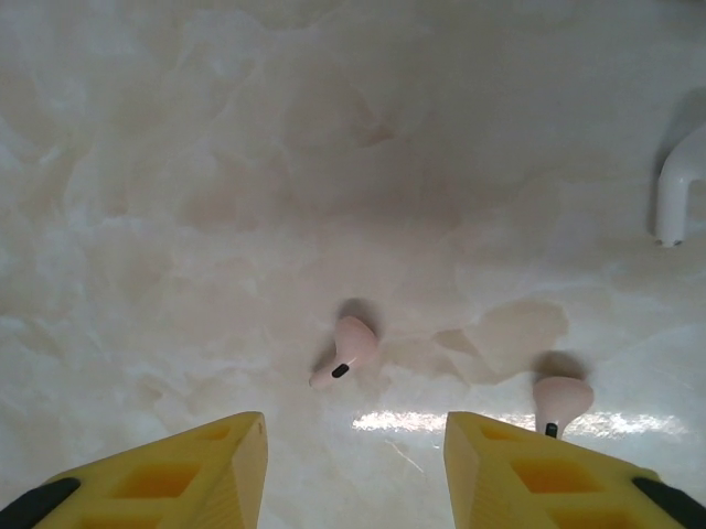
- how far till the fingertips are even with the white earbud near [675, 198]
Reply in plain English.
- The axial distance from the jaws to the white earbud near [675, 198] is 1.5in.
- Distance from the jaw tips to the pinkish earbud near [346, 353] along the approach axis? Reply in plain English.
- The approach depth from the fingertips to the pinkish earbud near [346, 353] is about 1.9in.
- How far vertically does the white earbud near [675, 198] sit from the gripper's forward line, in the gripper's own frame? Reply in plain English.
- The TCP, moving up or down in the tool frame to center on the white earbud near [675, 198], needs to go 1.6in up.
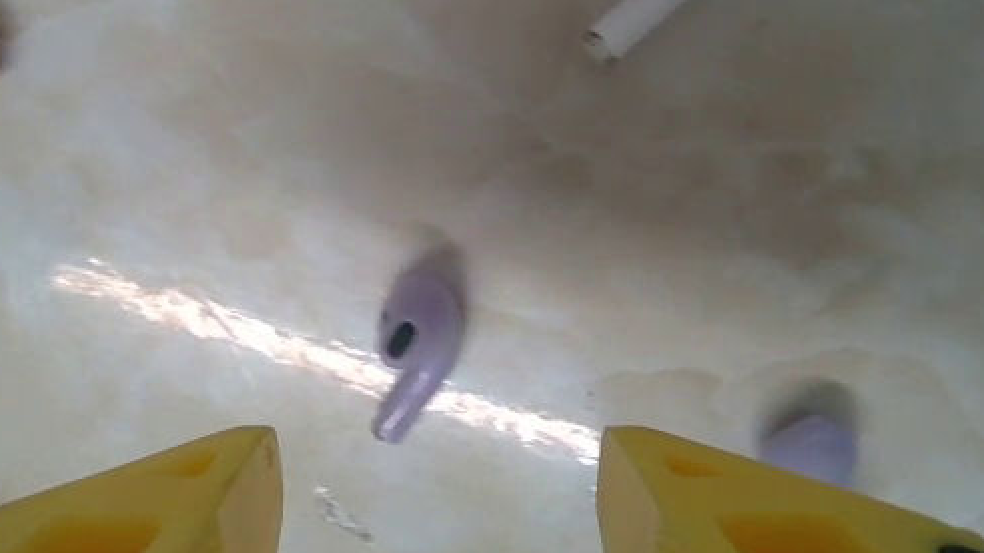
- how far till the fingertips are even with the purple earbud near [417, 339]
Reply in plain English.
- The axial distance from the jaws to the purple earbud near [417, 339] is 1.5in.
